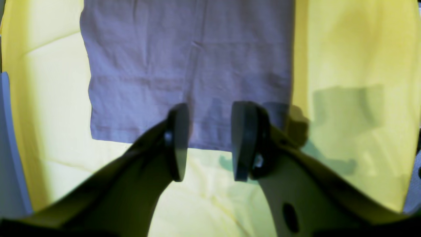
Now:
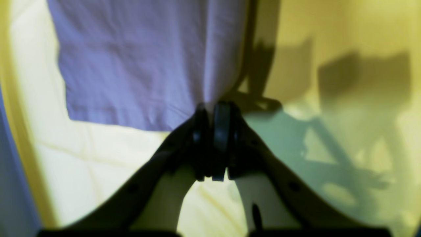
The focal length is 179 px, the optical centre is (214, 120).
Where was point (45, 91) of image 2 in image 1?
[66, 112]
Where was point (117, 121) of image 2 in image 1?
hidden
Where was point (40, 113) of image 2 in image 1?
[57, 132]
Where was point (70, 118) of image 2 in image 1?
[93, 137]
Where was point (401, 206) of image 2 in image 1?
hidden
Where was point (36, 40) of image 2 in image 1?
[65, 68]
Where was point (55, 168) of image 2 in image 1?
[65, 185]
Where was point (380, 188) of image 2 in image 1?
hidden
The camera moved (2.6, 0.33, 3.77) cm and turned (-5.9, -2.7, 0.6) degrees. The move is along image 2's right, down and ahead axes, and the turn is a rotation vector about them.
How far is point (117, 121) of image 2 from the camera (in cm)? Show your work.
Match in image 1: hidden, so can't triangulate
Depth ≈ 22.0 cm
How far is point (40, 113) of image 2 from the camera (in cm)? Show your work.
Match in image 1: (57, 132)
Lens distortion: small
Corrected for the turn = (57, 132) rotated by (5.9, 2.7, -0.6) degrees = (72, 115)
Parallax in x = 72 - 40 = 32 px
Pixels from centre = 72 - 214 = -142 px
Depth = (focal length * move right - pixels from centre * move ahead) / parallax = (179 * 2.6 - (-142) * 3.77) / 32 = (465.4 - (-535.34)) / 32 = 1000.74 / 32 = 31.3 cm
